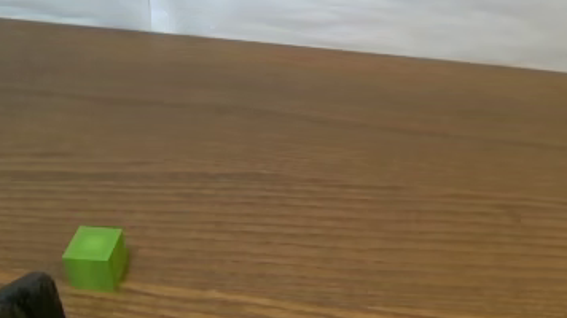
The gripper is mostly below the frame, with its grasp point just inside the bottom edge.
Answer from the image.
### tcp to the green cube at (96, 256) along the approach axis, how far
15.5 centimeters

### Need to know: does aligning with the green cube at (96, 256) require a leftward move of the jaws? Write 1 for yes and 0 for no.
1

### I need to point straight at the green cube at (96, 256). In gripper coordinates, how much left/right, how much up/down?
left 12.8 centimeters / down 12.3 centimeters

